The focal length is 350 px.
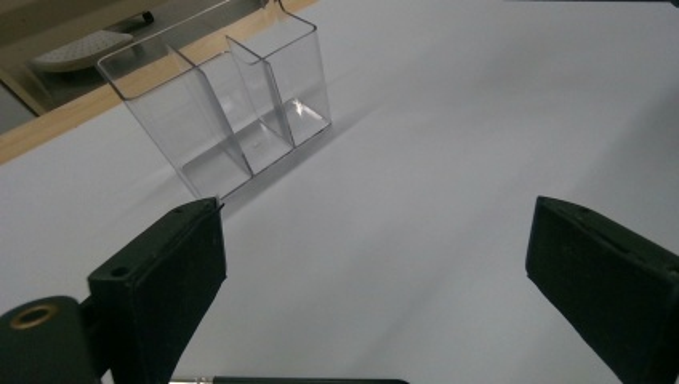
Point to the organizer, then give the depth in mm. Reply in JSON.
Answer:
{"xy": [233, 103], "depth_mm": 220}

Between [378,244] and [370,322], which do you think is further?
[378,244]

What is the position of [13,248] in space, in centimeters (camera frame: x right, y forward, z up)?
(-24.5, 25.9, -4.3)

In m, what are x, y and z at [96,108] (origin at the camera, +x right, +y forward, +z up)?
(-0.278, 0.394, 0.096)

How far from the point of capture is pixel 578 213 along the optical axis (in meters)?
0.082

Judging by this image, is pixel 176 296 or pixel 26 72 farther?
pixel 26 72

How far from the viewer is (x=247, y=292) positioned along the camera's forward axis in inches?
8.49

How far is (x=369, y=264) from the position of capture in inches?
8.56

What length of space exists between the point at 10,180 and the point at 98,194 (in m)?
0.099

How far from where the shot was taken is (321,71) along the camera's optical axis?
25.7 centimetres

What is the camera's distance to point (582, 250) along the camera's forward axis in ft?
0.250

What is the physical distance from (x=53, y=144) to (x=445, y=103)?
369 millimetres

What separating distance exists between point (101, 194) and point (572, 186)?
35.6cm

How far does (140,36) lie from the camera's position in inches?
68.89

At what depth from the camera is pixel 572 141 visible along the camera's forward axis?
0.257 metres

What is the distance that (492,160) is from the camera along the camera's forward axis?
0.255 metres

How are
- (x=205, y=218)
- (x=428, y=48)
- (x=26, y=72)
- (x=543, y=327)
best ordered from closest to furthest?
(x=205, y=218) < (x=543, y=327) < (x=428, y=48) < (x=26, y=72)

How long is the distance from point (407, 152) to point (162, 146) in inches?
6.72
